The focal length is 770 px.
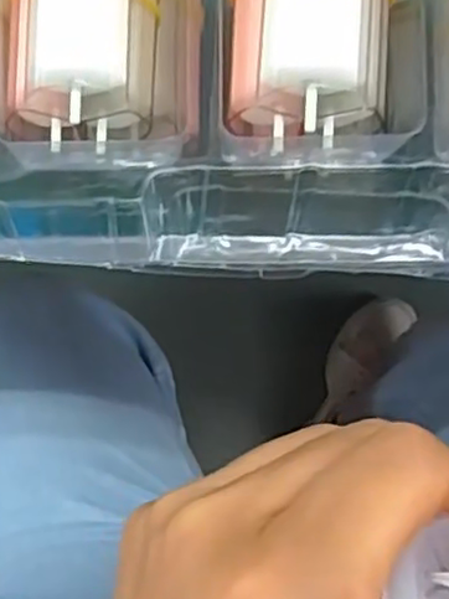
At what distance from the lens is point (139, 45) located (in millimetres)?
192

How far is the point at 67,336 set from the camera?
45.9 centimetres

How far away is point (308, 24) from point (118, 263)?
0.070 m

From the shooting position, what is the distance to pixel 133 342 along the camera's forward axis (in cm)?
51.0

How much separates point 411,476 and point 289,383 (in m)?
0.809

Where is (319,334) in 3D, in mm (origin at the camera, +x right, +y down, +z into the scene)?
(111, 45, 948)

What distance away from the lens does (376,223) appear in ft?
0.660

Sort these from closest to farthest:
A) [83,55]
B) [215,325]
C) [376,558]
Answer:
[376,558]
[83,55]
[215,325]

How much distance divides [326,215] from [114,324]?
0.319m

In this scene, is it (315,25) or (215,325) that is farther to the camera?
(215,325)

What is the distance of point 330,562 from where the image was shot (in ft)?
0.439

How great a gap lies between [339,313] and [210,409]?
191mm

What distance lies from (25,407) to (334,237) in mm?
261

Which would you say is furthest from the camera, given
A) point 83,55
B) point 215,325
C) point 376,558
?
point 215,325

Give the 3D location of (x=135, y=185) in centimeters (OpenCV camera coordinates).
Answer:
(-2.1, -2.6, 17.8)

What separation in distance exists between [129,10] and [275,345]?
0.768 metres

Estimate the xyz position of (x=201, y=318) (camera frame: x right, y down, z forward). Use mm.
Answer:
(-29, 24, 922)

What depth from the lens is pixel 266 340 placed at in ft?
3.079

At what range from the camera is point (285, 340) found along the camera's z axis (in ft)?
3.092

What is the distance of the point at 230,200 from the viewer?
0.218 meters

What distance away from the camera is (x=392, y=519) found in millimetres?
140

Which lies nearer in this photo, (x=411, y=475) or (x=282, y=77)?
(x=411, y=475)
